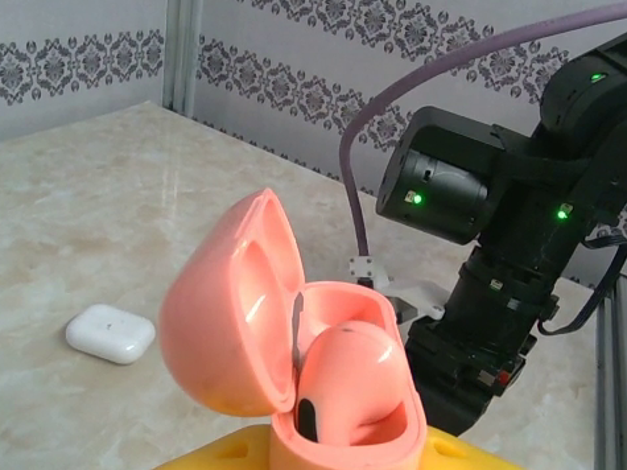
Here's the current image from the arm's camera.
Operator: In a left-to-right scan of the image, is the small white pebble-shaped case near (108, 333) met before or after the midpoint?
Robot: Before
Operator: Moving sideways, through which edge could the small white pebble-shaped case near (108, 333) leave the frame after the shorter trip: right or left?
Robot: Left
